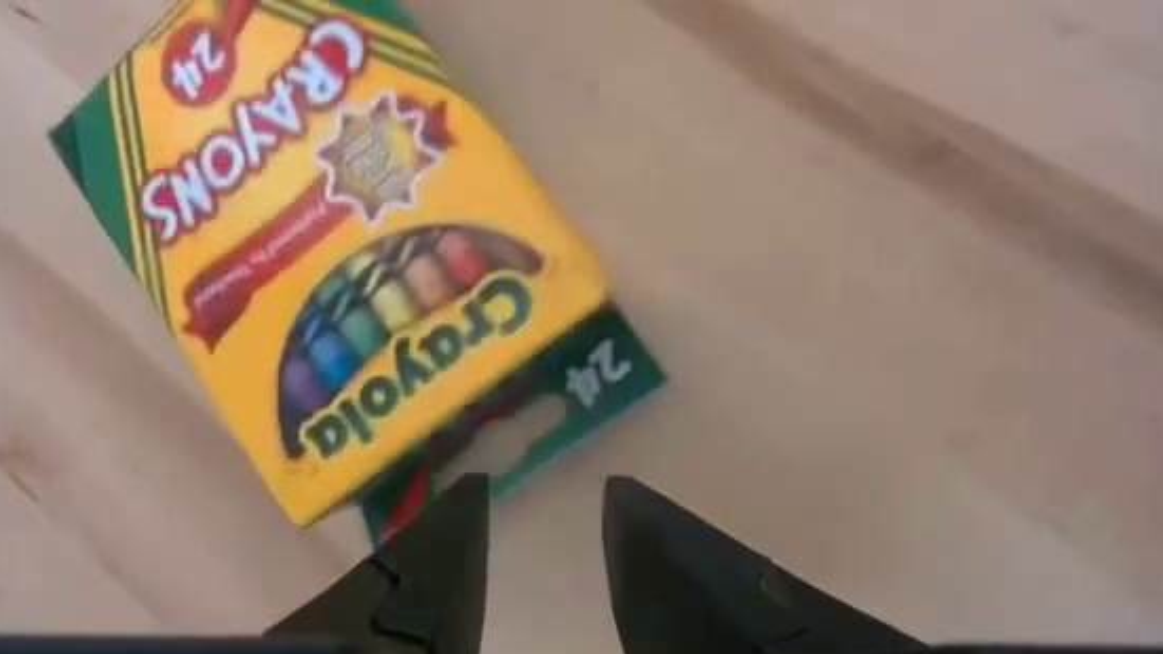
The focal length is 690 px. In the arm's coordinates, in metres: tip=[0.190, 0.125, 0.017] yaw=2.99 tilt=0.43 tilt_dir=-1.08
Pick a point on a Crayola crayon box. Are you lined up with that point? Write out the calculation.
Crayola crayon box: at (368, 258)
Going straight down, the gripper lands at: (586, 470)
Error right in the image: about -0.035 m
Error up in the image: about 0.041 m
Image right, in the arm's axes = (cos(yaw), sin(yaw)) = (cos(2.99), sin(2.99)) = (-0.989, 0.151)
Image up, in the arm's axes = (-sin(yaw), cos(yaw)) = (-0.151, -0.989)
Move = error right * image right + error up * image up = -0.035 * (-0.989, 0.151) + 0.041 * (-0.151, -0.989) = (0.028, -0.046) m
Goal = tip + move = (0.190, 0.125) + (0.028, -0.046) = (0.218, 0.079) m
Length of the move = sqrt(0.028^2 + (-0.046)^2) = 0.054 m
Lined up (within 0.02 m)? 0.054 >= 0.02, so no
